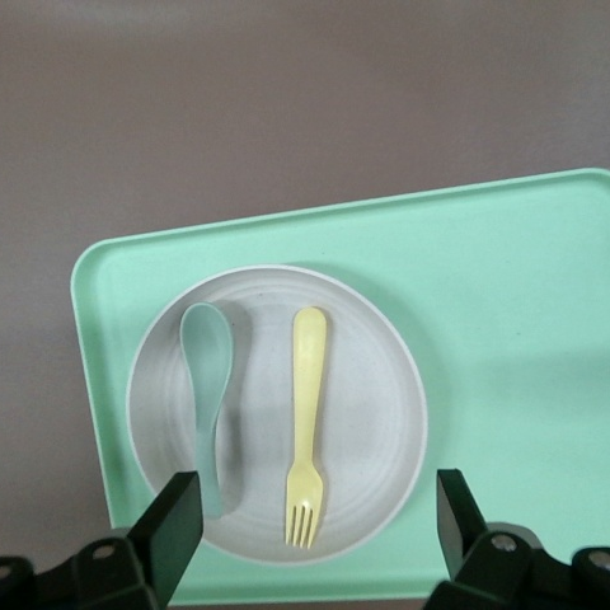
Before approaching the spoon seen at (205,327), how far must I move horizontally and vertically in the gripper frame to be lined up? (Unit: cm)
Left: 8.5 centimeters, up: 2.7 centimeters.
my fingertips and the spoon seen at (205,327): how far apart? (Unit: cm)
Roughly 19.1 centimeters.
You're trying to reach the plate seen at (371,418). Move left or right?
Right.
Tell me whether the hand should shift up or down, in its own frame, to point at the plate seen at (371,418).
Down.
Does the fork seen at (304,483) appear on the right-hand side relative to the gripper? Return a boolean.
False
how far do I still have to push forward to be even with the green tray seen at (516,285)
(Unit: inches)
Roughly 6.0 inches.
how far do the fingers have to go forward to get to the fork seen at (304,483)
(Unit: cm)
Roughly 15.9 centimeters.
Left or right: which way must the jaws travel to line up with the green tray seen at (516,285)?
Right.
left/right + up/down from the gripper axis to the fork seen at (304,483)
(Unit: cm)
Left: 1.9 centimeters, down: 7.8 centimeters.
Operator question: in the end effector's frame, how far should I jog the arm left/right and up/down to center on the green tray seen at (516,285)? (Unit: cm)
Right: 11.7 centimeters, up: 5.6 centimeters.
